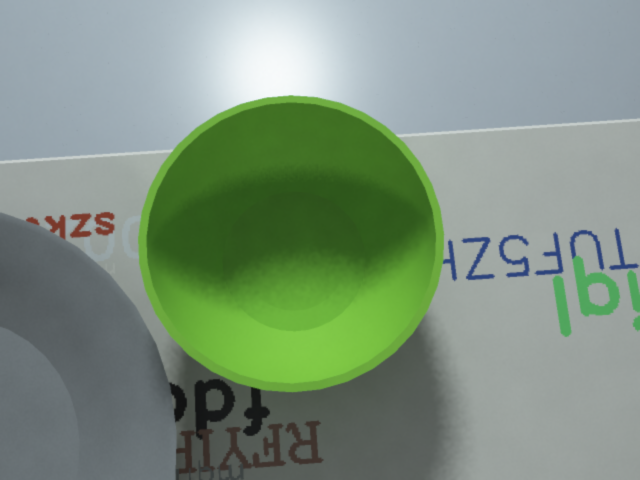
What margin of depth does the surface at [445, 67] have over the bowl @ [291, 243]? I need it in inches.
Answer:
39.7 in.
Estimate the distance between the camera and the surface at [597, 451]. I need it in inches.
Answer:
11.5 in.
Check which of the surface at [275, 85] and the surface at [249, 199] is farther from the camera.
Answer:
The surface at [275, 85].
what is distance of the surface at [185, 303] to the camera
I need it in inches.
Answer:
11.0 in.
